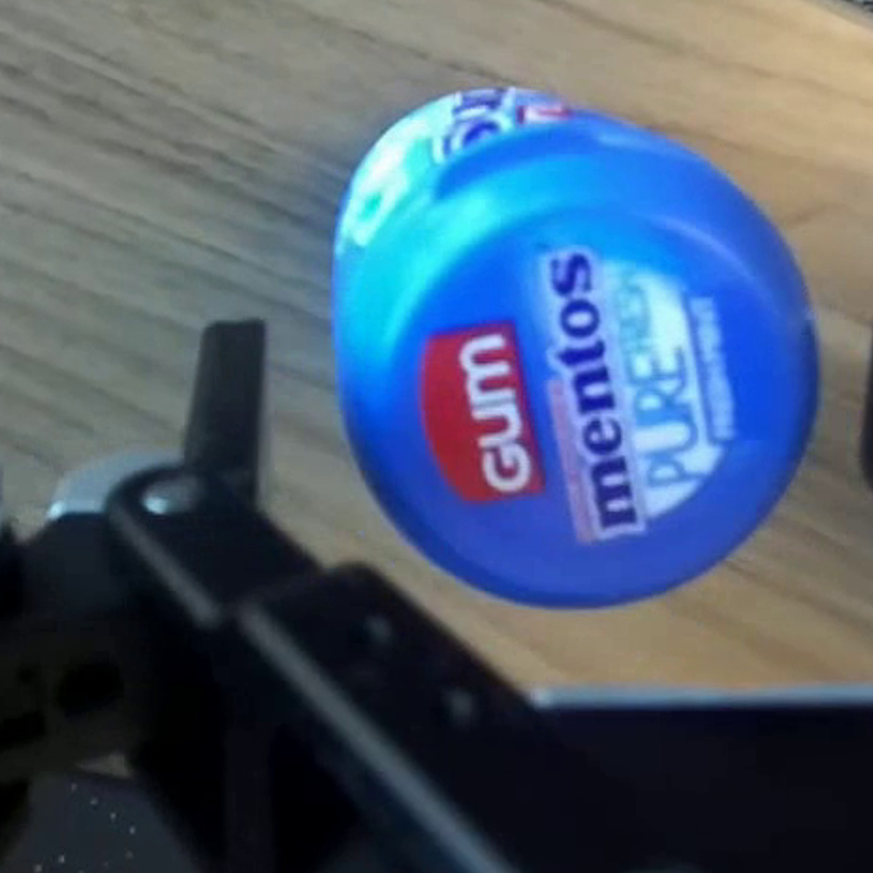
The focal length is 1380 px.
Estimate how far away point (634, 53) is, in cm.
24.4
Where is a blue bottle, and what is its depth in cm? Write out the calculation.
Position in the image: (572, 307)
Edge pixels: (574, 108), (574, 606)
Apparent size = 606 − 108 = 498 px
Physical size ≈ 5.3 cm
Depth = focal length × physical size / apparent size = 1380 × 5.3 / 498 = 14.7 cm
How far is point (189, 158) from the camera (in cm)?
24.9
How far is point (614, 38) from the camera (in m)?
0.244
